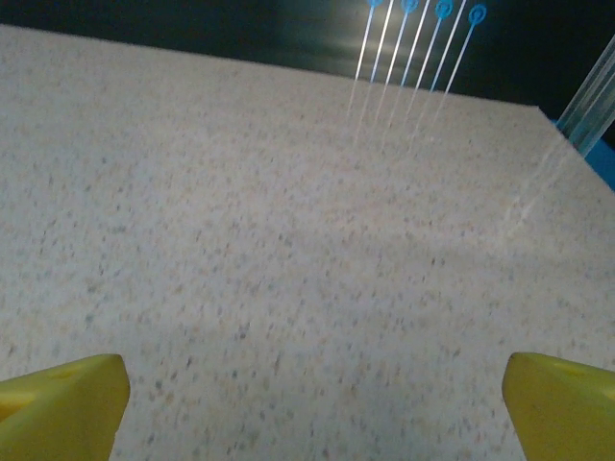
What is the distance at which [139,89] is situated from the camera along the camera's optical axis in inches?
13.72

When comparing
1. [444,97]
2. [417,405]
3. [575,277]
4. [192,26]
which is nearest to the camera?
[417,405]

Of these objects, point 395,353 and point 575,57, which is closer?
point 395,353

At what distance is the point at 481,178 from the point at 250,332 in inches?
9.67

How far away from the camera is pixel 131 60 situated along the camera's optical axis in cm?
39.2

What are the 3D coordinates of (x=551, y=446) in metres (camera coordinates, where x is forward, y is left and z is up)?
(0.077, -0.050, -0.044)

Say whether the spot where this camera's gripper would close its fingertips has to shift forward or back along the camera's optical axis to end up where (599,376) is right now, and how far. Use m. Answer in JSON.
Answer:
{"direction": "back", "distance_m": 0.017}

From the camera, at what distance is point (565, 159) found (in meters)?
0.37

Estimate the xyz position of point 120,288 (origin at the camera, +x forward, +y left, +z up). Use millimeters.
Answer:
(196, 99, -28)

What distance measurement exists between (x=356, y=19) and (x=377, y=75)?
0.215ft

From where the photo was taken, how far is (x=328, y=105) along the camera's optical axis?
382 mm

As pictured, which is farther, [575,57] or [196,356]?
[575,57]

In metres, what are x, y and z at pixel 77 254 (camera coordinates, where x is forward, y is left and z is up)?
(0.208, 0.129, -0.011)

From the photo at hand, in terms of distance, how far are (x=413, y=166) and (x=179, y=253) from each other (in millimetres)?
206

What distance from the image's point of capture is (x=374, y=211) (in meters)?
0.27

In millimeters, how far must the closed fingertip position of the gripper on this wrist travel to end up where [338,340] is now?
103

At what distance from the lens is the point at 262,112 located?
35.1cm

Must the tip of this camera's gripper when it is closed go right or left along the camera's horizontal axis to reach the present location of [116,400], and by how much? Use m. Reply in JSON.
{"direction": "left", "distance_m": 0.048}

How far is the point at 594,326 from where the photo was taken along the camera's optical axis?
22.4 centimetres

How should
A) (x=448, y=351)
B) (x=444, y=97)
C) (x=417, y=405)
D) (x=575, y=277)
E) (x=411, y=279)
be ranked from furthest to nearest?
(x=444, y=97)
(x=575, y=277)
(x=411, y=279)
(x=448, y=351)
(x=417, y=405)

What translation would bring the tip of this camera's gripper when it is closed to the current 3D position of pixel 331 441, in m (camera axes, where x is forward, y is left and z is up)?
(0.065, -0.008, -0.053)

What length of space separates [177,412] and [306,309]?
0.259ft

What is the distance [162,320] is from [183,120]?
0.648 ft

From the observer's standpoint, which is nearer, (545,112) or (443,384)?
(443,384)

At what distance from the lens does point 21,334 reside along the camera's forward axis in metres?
0.17

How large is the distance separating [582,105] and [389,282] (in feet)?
1.27

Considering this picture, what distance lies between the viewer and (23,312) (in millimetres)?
179
